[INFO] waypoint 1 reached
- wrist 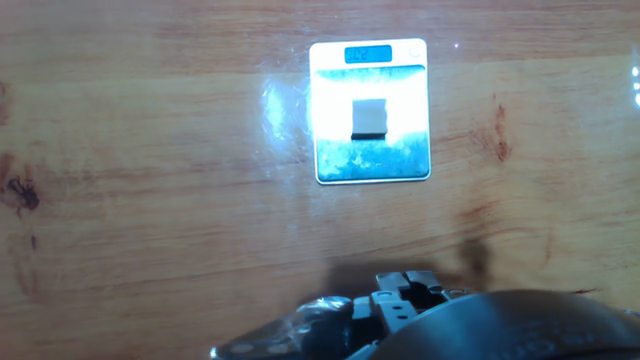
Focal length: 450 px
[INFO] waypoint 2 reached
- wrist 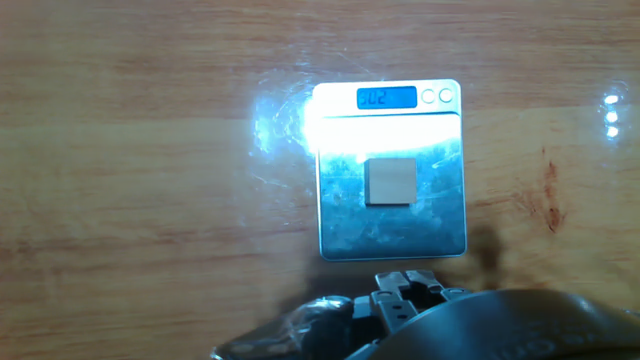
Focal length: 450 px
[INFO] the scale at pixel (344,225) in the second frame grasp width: 0.104 meters
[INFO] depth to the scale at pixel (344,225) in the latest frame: 0.319 meters
